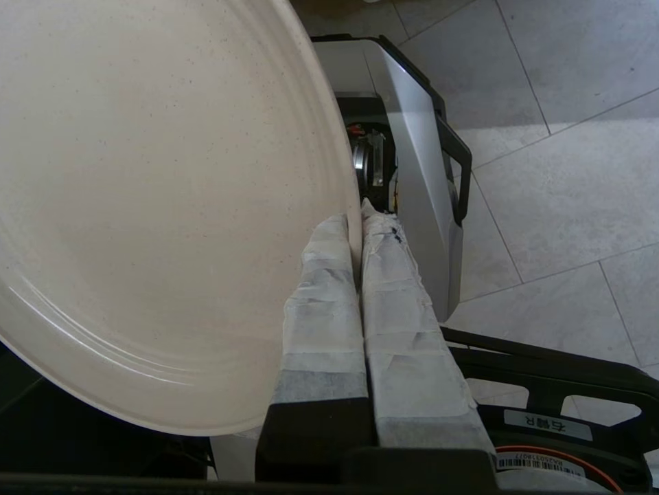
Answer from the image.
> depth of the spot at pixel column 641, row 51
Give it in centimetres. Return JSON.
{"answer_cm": 86.4}
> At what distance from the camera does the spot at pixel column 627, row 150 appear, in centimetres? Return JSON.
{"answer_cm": 94.5}
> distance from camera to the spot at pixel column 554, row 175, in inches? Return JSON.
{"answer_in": 39.8}
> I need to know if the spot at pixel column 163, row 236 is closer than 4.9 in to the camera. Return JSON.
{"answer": false}
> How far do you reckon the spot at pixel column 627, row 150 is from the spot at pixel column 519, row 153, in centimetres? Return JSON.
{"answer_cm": 21.2}
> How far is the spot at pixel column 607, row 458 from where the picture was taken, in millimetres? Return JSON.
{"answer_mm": 198}
